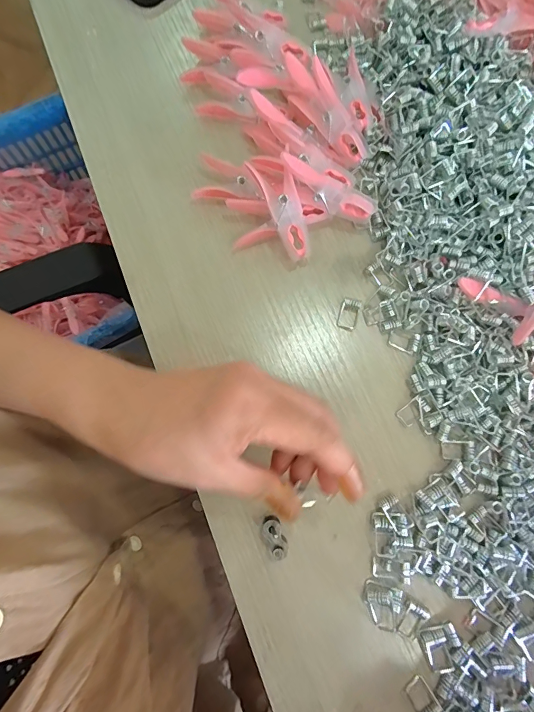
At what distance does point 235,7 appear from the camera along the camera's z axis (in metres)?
0.344

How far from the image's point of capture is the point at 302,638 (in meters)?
0.243

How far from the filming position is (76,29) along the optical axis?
0.345 metres

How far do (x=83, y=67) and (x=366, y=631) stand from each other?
18.92 inches

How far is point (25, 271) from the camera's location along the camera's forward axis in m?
0.408

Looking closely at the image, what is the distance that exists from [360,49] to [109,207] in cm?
26.2

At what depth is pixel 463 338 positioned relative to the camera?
0.909ft

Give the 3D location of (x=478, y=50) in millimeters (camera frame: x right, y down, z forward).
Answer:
(166, -240, 308)

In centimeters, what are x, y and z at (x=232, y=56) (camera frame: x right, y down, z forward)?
(-2.8, -24.9, 32.7)

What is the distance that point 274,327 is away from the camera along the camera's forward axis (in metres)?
0.289

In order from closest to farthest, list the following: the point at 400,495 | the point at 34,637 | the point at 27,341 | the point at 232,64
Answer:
the point at 34,637, the point at 27,341, the point at 400,495, the point at 232,64

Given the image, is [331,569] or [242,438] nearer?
[242,438]

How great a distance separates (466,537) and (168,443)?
0.668ft

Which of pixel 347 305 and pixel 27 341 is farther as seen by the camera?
pixel 347 305

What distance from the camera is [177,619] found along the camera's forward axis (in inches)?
11.02

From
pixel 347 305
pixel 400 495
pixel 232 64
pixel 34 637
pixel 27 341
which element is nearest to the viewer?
pixel 34 637

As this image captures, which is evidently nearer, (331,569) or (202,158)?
(331,569)

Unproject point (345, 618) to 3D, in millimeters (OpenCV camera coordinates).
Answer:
(49, 164, 246)

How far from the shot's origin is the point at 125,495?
1.029ft

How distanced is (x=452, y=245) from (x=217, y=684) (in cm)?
38.5

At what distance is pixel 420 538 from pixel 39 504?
0.748ft

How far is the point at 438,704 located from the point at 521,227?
31.1 centimetres

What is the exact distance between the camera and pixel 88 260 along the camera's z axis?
414mm
